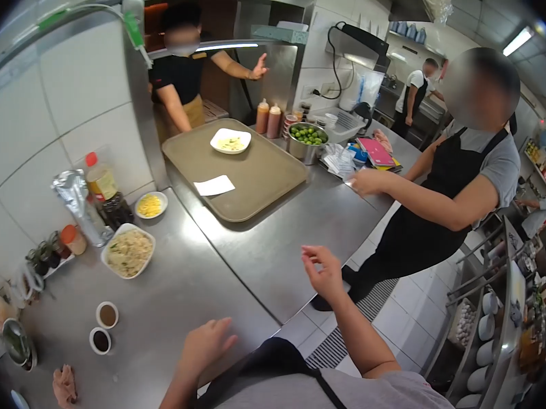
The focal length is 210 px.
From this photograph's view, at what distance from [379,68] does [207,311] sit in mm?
1100

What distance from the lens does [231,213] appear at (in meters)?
0.651

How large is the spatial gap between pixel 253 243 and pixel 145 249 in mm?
309

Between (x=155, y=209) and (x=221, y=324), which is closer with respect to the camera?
(x=221, y=324)

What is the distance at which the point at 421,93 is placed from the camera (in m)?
2.017

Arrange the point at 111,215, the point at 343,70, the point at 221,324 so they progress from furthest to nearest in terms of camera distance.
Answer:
the point at 343,70 > the point at 111,215 > the point at 221,324

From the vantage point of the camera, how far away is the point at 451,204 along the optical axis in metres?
0.429

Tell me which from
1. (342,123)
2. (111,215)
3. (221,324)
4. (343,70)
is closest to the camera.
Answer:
(221,324)

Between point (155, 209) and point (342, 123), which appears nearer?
point (155, 209)

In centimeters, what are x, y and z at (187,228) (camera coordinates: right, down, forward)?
(-26.0, 7.4, 59.8)

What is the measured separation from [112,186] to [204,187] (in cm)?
30.7

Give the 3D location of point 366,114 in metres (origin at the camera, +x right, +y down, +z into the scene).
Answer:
(0.572, -0.552, 1.105)

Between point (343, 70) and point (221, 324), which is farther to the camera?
point (343, 70)

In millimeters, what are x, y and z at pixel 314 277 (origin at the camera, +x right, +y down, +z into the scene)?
(77, 136, 370)

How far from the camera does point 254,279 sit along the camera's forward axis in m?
0.530

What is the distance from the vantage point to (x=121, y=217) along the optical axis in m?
0.547

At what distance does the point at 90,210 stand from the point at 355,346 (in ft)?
2.428

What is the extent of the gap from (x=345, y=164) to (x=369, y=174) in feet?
0.807

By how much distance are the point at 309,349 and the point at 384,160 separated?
1.237m

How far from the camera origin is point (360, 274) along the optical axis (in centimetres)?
116.6

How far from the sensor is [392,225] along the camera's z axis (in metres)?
0.978

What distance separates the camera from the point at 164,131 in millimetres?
1134

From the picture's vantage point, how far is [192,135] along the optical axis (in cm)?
84.6
